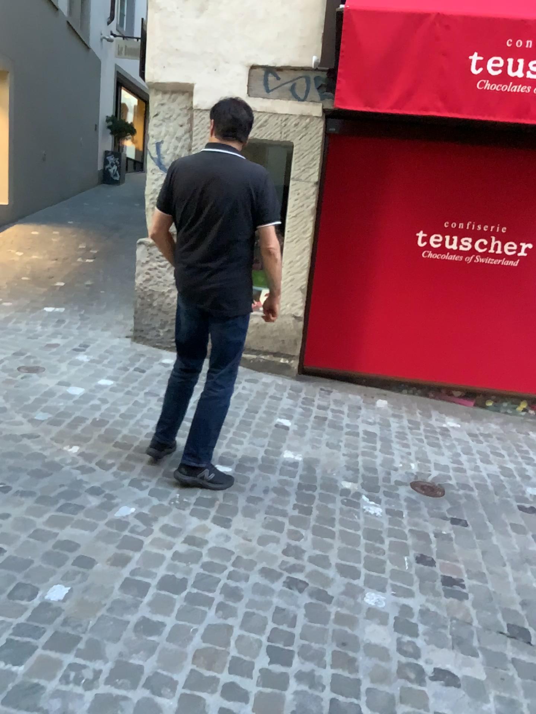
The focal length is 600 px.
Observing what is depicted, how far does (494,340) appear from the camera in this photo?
464 cm

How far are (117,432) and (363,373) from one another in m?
2.25

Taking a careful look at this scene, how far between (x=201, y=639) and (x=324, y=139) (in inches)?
141

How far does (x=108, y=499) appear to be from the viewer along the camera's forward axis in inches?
101

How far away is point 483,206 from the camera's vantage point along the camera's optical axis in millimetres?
4445

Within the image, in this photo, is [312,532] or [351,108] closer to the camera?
[312,532]

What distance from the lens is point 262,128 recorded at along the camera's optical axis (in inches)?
172

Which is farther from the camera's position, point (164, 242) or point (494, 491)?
point (494, 491)

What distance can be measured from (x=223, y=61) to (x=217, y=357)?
101 inches

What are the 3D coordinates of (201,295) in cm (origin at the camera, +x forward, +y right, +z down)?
(263, -29, -24)

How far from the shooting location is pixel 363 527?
2676mm

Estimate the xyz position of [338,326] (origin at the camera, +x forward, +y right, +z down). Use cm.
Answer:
(477, 56, -18)

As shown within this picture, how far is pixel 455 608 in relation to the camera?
7.29 ft

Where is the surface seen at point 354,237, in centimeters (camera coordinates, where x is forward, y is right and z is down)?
(461, 67, -86)

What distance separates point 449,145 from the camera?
435 cm

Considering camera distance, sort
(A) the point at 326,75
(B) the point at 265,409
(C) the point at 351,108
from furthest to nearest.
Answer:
1. (A) the point at 326,75
2. (B) the point at 265,409
3. (C) the point at 351,108

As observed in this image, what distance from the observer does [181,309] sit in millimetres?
2768

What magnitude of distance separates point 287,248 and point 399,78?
4.93ft

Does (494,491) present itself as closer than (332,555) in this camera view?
No

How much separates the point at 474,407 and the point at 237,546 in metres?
2.88

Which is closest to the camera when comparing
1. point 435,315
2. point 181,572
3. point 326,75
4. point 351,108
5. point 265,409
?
point 181,572

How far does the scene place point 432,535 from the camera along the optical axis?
2715mm

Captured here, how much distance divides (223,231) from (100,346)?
2.37 m
